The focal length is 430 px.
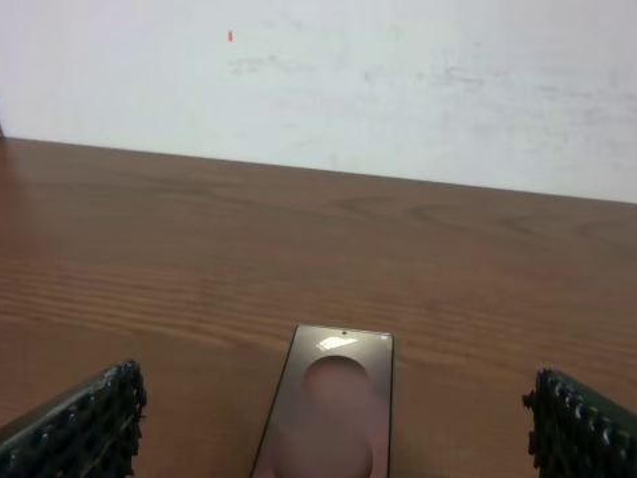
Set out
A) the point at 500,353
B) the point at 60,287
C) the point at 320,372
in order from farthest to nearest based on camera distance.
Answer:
the point at 60,287 → the point at 500,353 → the point at 320,372

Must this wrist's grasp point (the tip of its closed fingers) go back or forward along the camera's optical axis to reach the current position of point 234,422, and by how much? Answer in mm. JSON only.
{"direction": "forward", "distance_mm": 180}

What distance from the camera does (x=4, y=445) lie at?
0.218 feet

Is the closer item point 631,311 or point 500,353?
point 500,353

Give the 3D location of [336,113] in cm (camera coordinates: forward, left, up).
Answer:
(57.2, -2.5, 16.6)

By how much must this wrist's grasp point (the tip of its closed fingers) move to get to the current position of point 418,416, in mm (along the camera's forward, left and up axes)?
(187, -61, -84)

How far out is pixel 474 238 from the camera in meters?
0.479

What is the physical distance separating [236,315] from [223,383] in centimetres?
6.8

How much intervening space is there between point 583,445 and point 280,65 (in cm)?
55.0

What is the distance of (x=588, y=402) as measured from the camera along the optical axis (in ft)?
0.235

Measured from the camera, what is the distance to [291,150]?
1.987 ft

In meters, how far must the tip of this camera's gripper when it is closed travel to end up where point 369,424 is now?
0.202

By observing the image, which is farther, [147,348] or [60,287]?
[60,287]

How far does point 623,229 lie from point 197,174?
21.89 inches

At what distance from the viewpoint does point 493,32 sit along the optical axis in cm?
49.8

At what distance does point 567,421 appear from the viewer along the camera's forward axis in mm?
78

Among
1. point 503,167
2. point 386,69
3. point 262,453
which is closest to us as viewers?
point 262,453

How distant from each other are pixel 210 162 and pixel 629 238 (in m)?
0.556

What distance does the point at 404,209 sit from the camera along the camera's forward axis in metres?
0.532

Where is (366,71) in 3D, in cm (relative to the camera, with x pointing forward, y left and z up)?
(54.0, -6.2, 21.1)

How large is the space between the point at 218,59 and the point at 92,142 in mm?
234

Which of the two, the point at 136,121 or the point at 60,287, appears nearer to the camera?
the point at 60,287

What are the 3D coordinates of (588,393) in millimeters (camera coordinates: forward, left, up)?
(75, -49, -28)

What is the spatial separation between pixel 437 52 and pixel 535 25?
11.6 centimetres

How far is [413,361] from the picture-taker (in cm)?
32.2

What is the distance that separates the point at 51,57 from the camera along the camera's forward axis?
589 millimetres

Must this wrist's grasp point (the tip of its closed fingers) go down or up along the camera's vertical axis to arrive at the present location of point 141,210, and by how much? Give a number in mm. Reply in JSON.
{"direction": "up", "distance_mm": 66}
